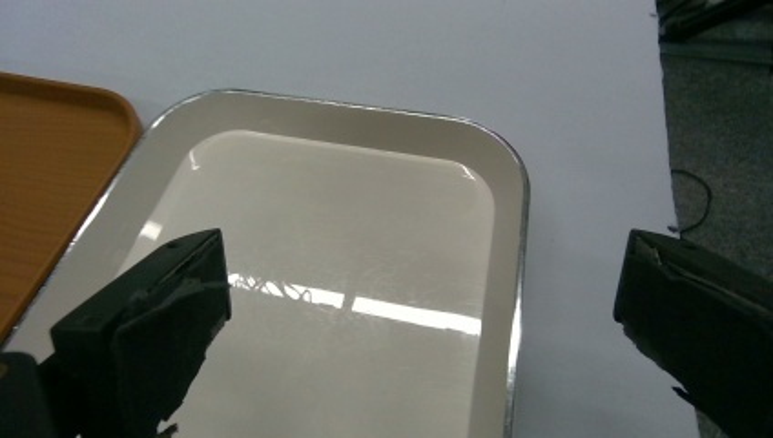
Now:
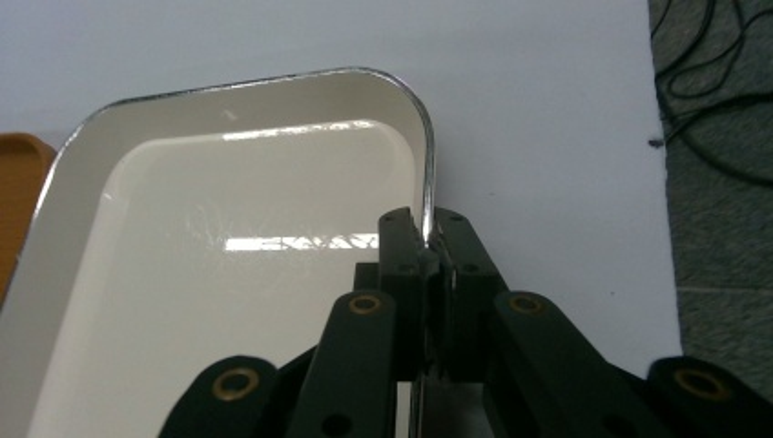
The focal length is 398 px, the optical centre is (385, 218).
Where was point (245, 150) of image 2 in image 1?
[328, 162]
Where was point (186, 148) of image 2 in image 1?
[269, 147]
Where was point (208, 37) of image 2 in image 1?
[305, 61]
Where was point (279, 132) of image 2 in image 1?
[363, 154]
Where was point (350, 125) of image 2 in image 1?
[429, 164]
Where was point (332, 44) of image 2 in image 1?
[419, 98]
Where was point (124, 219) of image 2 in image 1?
[193, 195]
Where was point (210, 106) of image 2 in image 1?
[312, 117]
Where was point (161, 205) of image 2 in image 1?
[235, 190]
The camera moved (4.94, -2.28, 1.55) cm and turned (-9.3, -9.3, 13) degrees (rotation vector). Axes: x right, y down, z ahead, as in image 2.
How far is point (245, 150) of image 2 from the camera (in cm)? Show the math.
Same point in image 1: (328, 162)
Lens distortion: small
Without the rotation = (328, 162) rotated by (9.3, 9.3, -13) degrees = (373, 103)
Disparity in x = 373 − 245 = 128 px
Pixels from centre = 373 − 385 = -12 px
Depth = (focal length × move right − pixels from centre × move ahead) ÷ disparity = (398 × 4.94 − (-12) × 1.55) ÷ 128 = (1966.12 − (-18.6)) ÷ 128 = 1984.72 ÷ 128 = 15.5 cm
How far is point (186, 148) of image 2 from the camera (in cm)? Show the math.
Same point in image 1: (269, 147)
Lens distortion: small
Without the rotation = (269, 147) rotated by (9.3, 9.3, -13) degrees = (313, 103)
Disparity in x = 313 − 186 = 127 px
Pixels from centre = 313 − 385 = -72 px
Depth = (focal length × move right − pixels from centre × move ahead) ÷ disparity = (398 × 4.94 − (-72) × 1.55) ÷ 127 = (1966.12 − (-111.6)) ÷ 127 = 2077.72 ÷ 127 = 16.4 cm
